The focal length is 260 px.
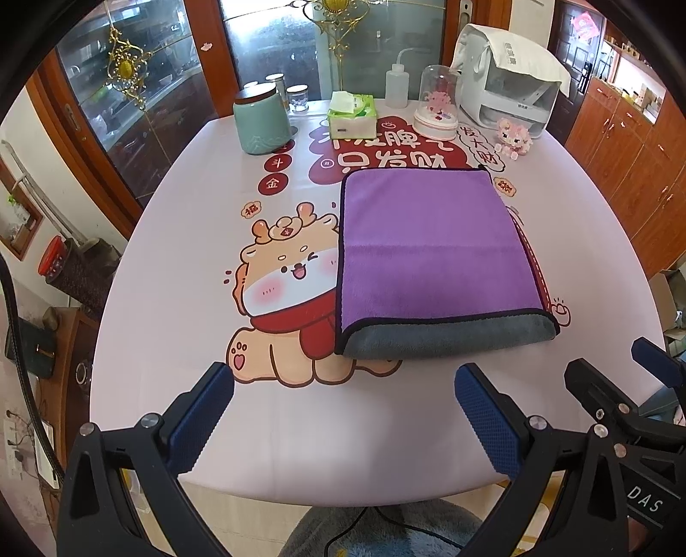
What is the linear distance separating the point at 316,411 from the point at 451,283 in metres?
0.223

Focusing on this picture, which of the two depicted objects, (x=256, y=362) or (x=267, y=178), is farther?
(x=267, y=178)

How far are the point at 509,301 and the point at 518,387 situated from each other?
0.371 ft

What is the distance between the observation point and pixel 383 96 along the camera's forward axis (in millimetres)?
710

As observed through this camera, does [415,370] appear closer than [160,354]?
Yes

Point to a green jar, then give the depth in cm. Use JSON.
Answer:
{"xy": [260, 120], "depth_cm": 41.2}

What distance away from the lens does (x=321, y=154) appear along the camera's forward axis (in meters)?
0.468

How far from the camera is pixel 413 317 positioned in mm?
296

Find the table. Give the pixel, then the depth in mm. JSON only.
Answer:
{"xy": [172, 326], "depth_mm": 313}

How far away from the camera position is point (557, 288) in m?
0.307

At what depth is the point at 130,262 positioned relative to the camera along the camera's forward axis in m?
0.376

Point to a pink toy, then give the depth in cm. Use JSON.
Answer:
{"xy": [512, 137], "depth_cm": 42.4}

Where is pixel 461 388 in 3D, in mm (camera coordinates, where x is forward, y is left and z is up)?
(103, -54, -44)

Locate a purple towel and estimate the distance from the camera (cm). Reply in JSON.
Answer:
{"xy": [433, 253], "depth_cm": 33.8}

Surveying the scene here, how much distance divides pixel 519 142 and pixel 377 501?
70.1cm

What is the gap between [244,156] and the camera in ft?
1.606

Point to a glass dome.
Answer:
[437,103]

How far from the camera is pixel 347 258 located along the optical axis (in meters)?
0.341

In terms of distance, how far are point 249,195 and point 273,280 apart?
0.624ft

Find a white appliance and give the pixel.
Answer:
(510,82)

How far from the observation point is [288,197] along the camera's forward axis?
1.348 ft

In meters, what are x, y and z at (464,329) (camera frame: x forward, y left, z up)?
(0.272, -0.138, -0.044)

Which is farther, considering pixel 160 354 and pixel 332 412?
pixel 160 354
